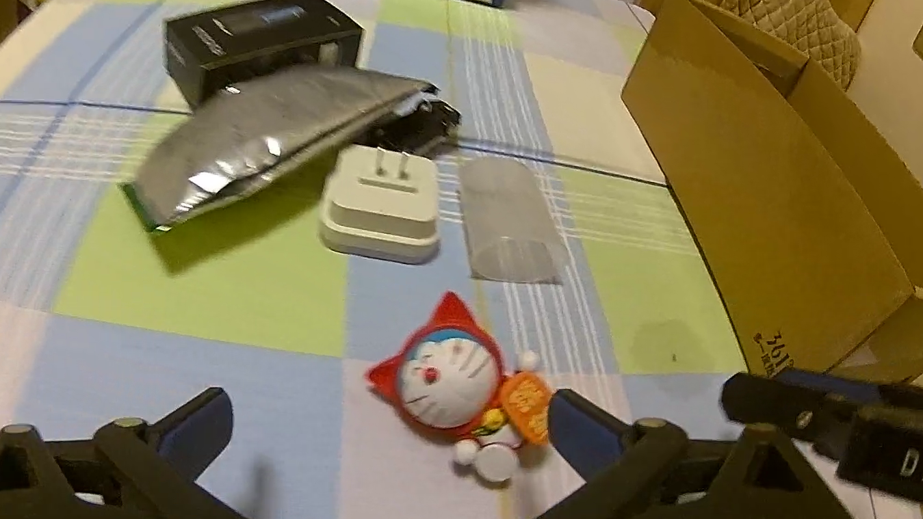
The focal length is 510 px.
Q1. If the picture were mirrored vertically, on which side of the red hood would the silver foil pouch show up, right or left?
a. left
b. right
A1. a

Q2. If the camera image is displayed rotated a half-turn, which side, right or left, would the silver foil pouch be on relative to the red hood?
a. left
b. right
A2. b

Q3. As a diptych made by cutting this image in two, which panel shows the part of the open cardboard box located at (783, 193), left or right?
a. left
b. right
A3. b

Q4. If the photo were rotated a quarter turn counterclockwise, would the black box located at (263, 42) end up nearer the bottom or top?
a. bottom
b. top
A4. a

